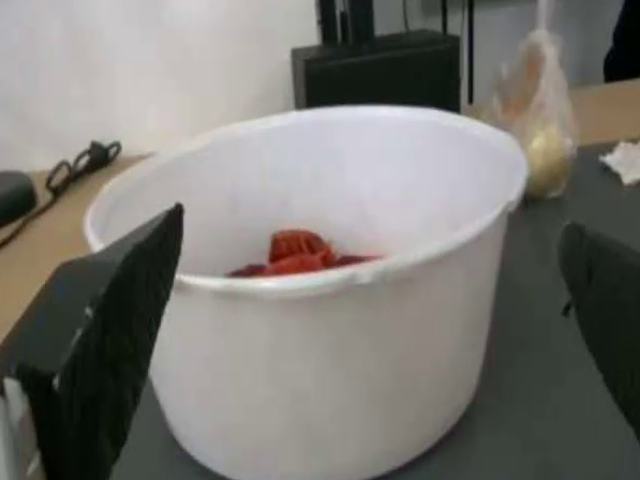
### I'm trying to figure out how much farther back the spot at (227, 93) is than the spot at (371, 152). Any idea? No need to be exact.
The spot at (227, 93) sits 404 millimeters further back.

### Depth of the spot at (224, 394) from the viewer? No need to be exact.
228 millimeters from the camera.

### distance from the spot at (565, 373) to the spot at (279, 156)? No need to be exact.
Looks like 222 millimeters.

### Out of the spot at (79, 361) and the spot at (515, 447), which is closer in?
the spot at (79, 361)

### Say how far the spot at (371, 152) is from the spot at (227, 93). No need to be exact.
The distance is about 456 millimeters.

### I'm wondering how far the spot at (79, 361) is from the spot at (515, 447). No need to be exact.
Roughly 222 millimeters in a straight line.

